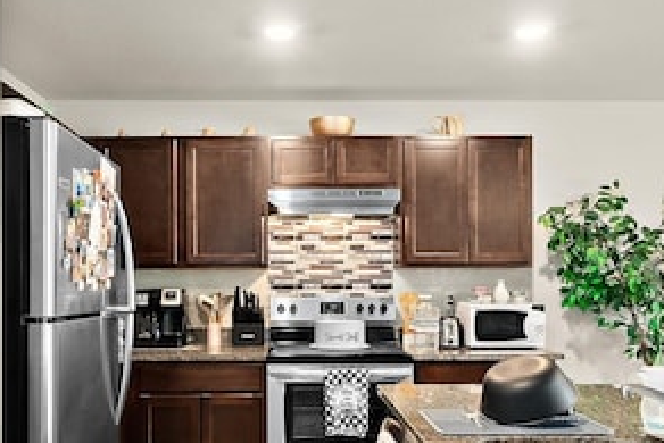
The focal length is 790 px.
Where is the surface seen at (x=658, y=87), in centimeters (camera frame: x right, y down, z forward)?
(197, -80, 496)

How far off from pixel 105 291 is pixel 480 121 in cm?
311

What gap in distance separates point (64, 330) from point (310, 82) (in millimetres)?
2774

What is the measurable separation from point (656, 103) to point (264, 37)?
2787 mm

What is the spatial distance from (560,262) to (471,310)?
2.77 ft

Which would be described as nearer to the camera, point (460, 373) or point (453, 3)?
point (453, 3)

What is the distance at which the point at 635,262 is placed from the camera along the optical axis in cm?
480

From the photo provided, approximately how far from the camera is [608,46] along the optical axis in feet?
13.6

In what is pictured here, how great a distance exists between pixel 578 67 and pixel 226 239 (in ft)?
7.22

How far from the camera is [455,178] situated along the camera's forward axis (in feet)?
15.6

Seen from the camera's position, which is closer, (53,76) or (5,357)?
(5,357)

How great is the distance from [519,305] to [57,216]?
3105 mm

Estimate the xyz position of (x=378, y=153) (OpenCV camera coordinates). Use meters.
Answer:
(0.27, -0.39, 4.72)

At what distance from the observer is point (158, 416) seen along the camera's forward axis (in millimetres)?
4224

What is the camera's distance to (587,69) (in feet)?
14.9

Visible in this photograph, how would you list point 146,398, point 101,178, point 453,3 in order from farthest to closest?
point 146,398
point 453,3
point 101,178

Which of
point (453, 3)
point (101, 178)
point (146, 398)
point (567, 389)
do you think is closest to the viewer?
point (567, 389)

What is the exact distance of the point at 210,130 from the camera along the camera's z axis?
4891 millimetres

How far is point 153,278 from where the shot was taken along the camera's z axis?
4.93 meters

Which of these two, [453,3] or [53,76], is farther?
[53,76]

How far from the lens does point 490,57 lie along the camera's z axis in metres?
4.29

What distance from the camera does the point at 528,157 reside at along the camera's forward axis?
477 cm

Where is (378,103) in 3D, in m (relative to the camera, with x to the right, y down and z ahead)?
(0.29, -0.74, 5.15)
